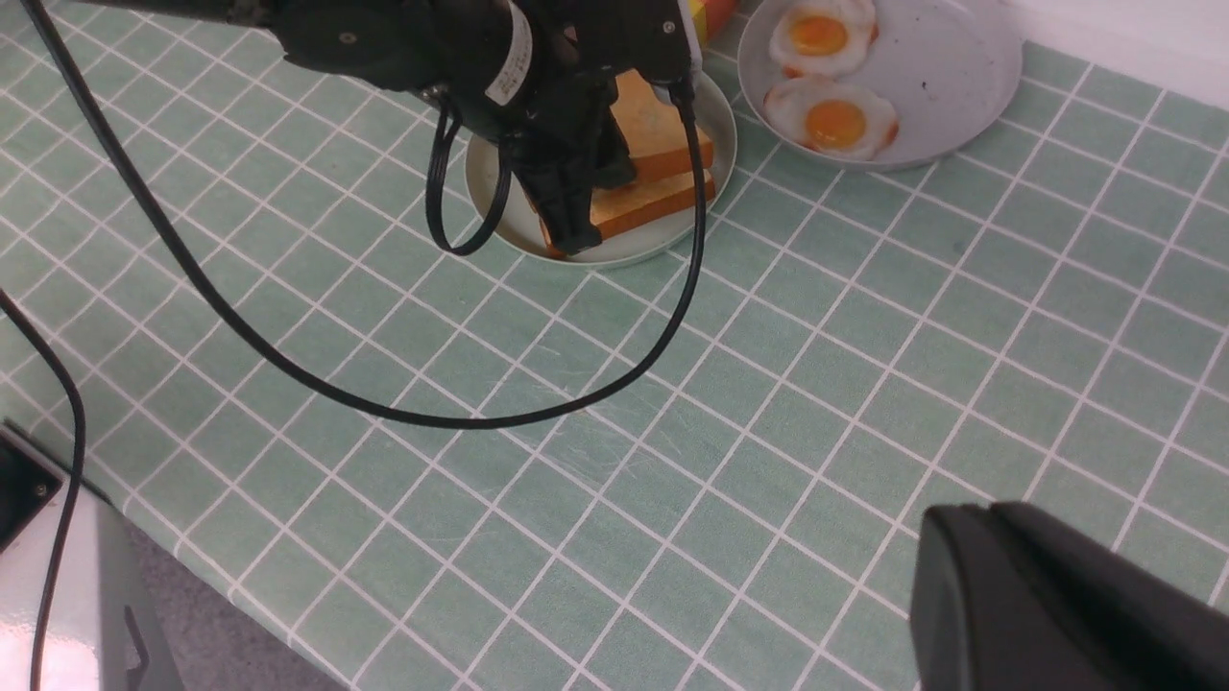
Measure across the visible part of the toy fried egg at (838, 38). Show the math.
True size ≈ 7.2 cm
Endpoints: (771, 38), (875, 38)
Apparent size = 875 - 771 = 104 px
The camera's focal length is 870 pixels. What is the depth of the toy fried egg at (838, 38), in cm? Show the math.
Depth = focal length * true size / apparent size = 870 * 7.2 / 104 = 60.2 cm
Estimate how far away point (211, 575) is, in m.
0.518
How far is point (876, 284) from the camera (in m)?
0.541
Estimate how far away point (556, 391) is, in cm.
53.9
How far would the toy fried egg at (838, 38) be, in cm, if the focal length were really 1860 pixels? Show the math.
Depth = focal length * true size / apparent size = 1860 * 7.2 / 104 = 128.8 cm
